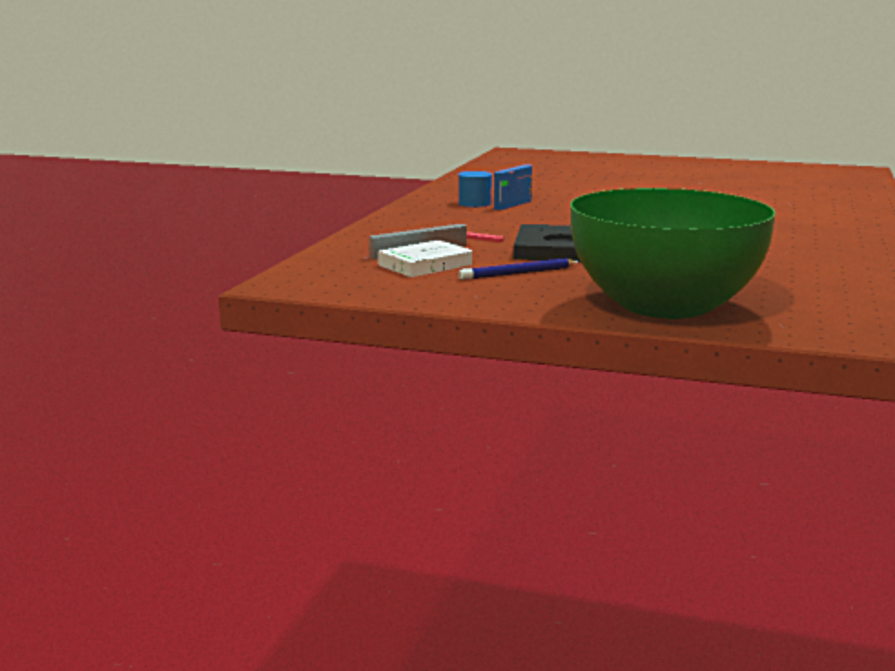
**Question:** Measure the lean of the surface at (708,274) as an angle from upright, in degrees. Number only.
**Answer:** 20

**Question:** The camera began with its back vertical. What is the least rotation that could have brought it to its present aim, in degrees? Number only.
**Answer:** 19

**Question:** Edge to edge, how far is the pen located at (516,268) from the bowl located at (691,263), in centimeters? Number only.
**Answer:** 6.2

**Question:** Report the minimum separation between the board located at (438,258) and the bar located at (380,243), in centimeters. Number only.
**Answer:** 1.2

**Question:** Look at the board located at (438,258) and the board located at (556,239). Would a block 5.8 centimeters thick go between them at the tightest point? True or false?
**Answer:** False.

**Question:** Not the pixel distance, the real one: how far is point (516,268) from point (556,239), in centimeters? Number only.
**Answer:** 10.1

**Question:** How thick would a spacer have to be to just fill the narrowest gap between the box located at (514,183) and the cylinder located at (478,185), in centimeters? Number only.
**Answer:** 1.5

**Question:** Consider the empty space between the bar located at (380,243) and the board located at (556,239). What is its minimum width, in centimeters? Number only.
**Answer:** 4.6

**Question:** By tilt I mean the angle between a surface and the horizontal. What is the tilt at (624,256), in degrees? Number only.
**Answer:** 79

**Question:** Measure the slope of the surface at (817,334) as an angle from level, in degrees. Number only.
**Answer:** 0

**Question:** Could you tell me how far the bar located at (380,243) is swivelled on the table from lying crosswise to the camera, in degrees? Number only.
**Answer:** 31

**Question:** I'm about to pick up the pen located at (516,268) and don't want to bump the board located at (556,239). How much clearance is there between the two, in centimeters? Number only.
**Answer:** 1.7

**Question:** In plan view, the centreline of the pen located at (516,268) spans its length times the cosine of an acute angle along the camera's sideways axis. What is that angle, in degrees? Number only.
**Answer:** 22

